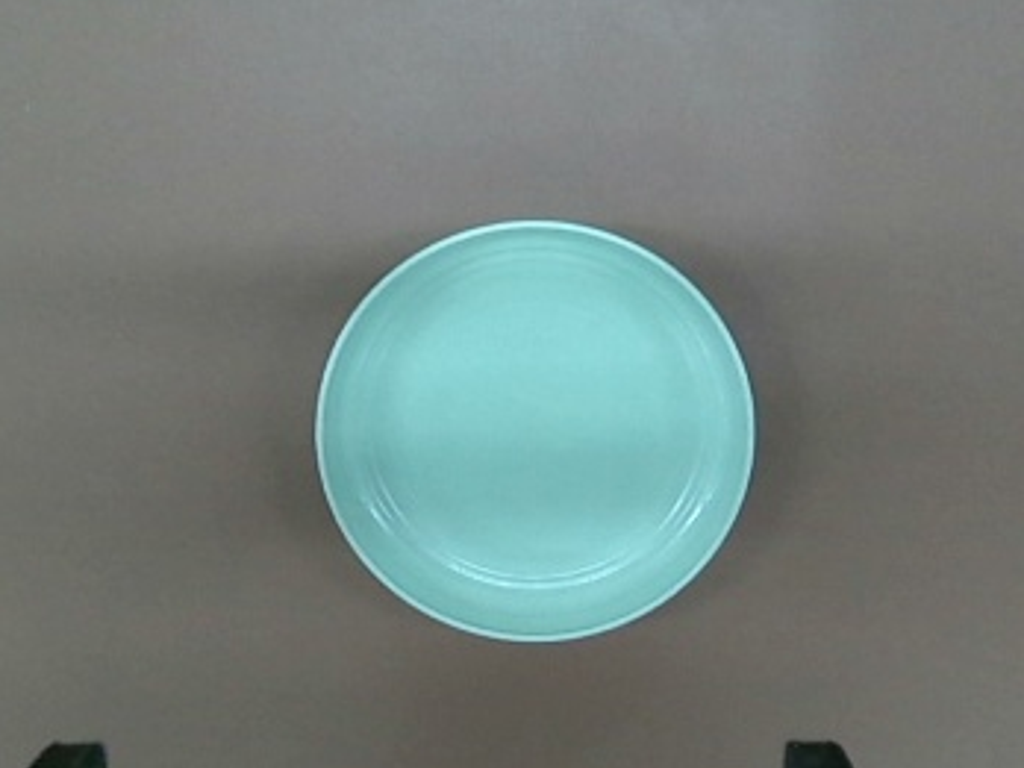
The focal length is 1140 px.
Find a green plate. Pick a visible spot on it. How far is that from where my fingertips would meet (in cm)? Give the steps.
Where the fingertips would meet: at (449, 767), depth ≈ 16.4 cm
Green plate: at (534, 410), depth ≈ 53.4 cm
Forward = object depth - fingertip depth = 53.4 - 16.4 = 37.0 cm
Right of the fingertips ≈ 1.6 cm
Down from the fingertips ≈ -2.8 cm
Total distance = sqrt(forward^2 + right^2 + down^2) = sqrt(37.0^2 + 1.6^2 + (-2.8)^2) = 37.1 cm
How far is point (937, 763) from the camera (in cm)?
57.6
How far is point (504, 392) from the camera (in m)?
0.533
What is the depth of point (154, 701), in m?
0.572
